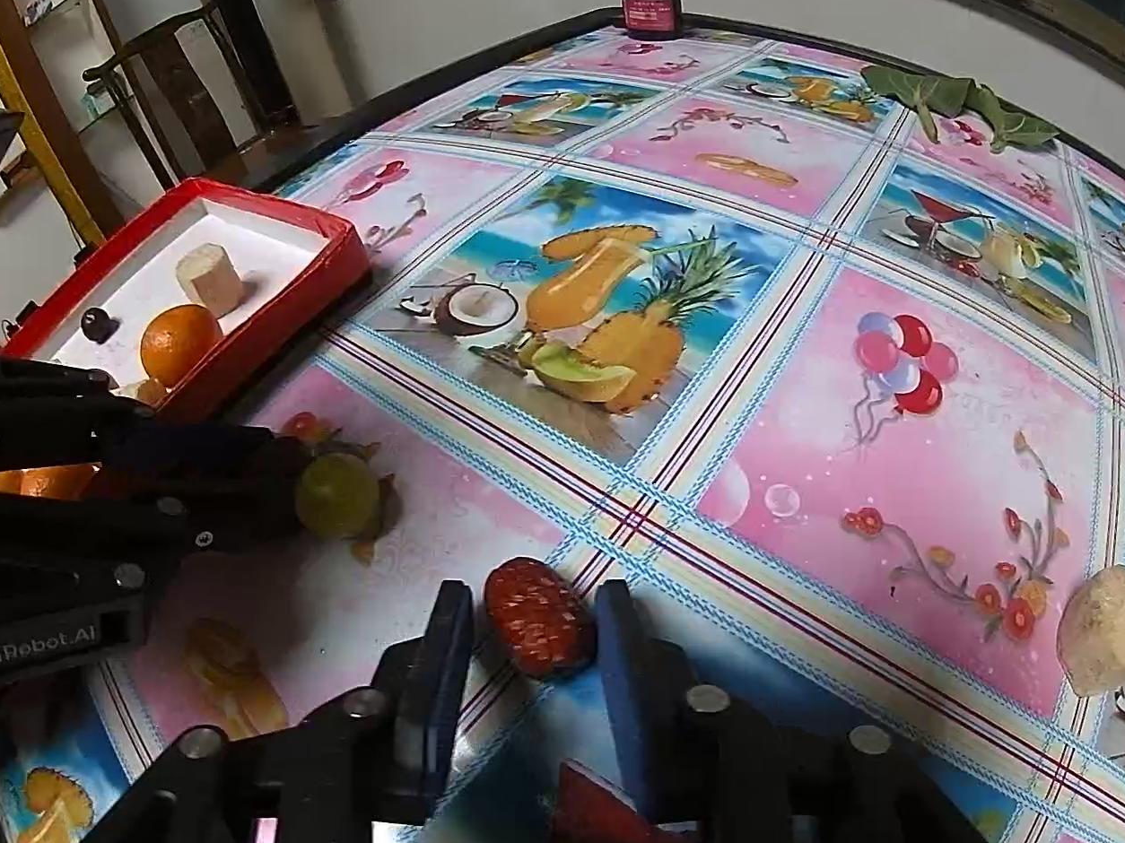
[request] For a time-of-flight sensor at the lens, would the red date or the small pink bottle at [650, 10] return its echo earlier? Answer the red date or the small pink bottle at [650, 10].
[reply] the red date
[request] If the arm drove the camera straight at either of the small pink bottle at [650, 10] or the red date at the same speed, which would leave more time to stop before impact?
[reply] the small pink bottle
